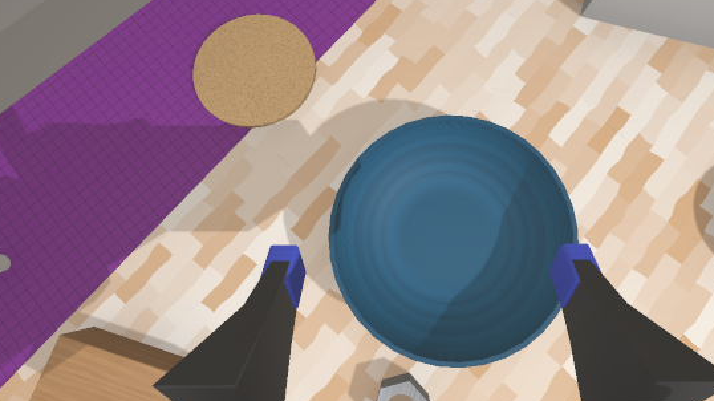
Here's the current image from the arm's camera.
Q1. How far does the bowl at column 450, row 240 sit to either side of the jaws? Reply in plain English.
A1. Around 2.4 centimeters to the right.

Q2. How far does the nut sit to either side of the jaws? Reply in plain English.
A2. Around 1.0 centimeters to the left.

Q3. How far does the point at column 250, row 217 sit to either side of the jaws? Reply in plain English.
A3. Around 11.9 centimeters to the left.

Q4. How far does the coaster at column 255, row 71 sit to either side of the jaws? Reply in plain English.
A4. Around 12.2 centimeters to the left.

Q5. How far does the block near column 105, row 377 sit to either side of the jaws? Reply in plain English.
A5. Around 18.8 centimeters to the left.

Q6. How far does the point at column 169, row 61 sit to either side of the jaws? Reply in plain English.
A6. Around 19.4 centimeters to the left.

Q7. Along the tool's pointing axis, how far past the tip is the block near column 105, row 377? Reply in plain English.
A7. About 0.5 centimeters.

